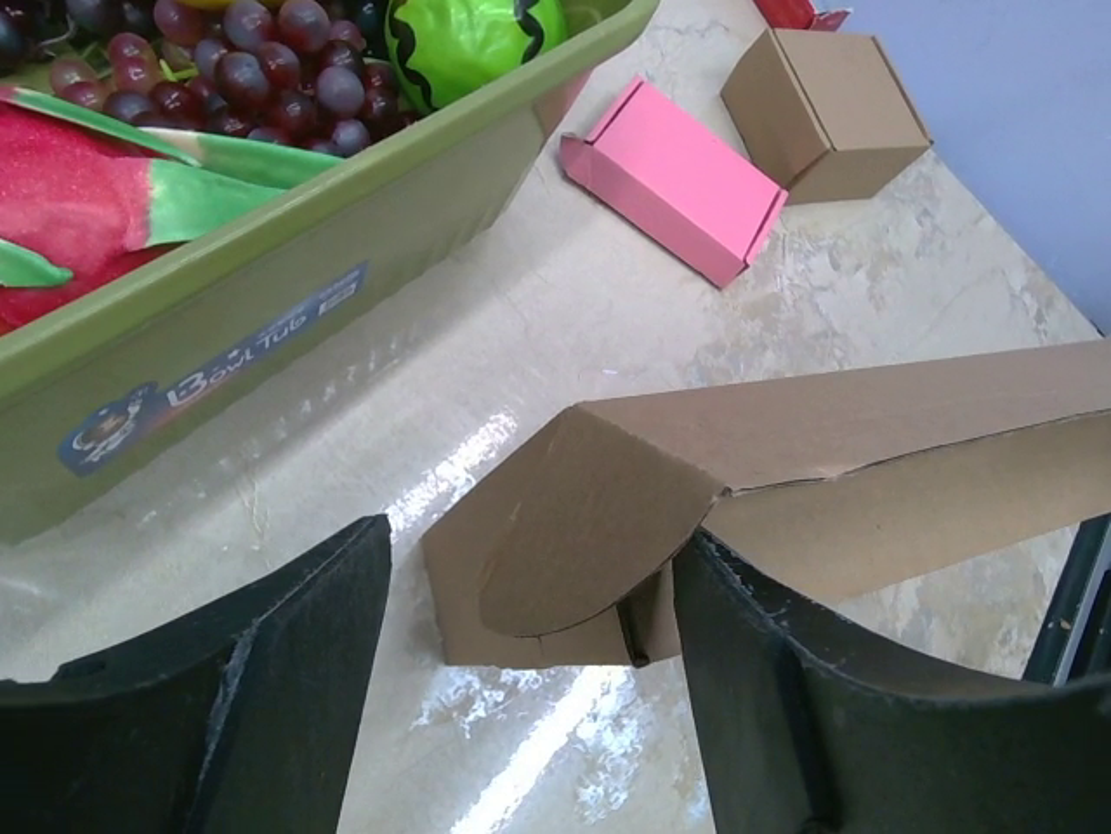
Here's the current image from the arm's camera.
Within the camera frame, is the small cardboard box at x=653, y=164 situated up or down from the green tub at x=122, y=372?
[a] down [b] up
[b] up
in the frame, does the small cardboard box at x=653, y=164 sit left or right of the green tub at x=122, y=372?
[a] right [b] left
[a] right
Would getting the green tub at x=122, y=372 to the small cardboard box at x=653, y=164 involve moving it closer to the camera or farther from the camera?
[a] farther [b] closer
[a] farther
